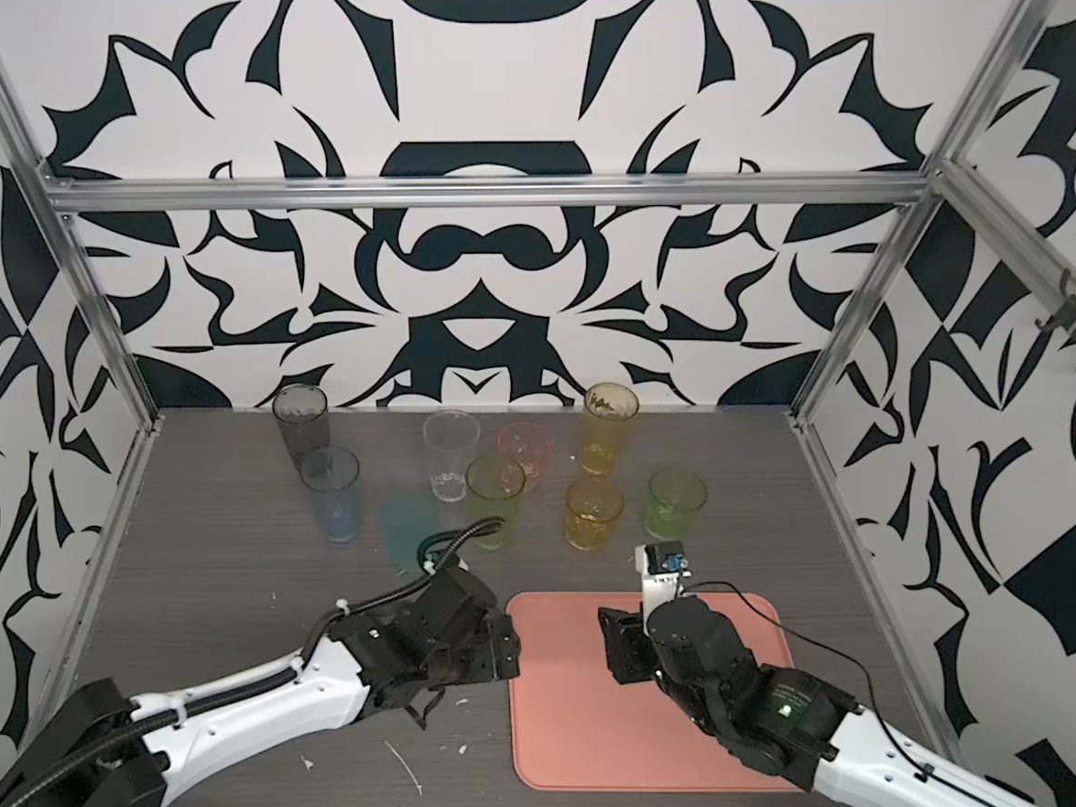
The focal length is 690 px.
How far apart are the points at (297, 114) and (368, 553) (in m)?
0.606
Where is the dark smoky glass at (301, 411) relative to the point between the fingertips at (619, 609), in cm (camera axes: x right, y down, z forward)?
-43.4, -26.1, 31.3
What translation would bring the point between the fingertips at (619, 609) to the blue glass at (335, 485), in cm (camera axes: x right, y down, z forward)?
-35.3, -14.4, 15.0
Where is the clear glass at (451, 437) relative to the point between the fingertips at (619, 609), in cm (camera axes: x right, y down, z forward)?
-19.4, -21.4, 22.7
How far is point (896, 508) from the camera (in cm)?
104.0
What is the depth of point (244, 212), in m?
0.993
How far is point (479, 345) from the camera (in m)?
1.187
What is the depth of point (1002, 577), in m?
0.845
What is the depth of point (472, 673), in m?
0.737
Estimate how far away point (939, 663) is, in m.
0.956
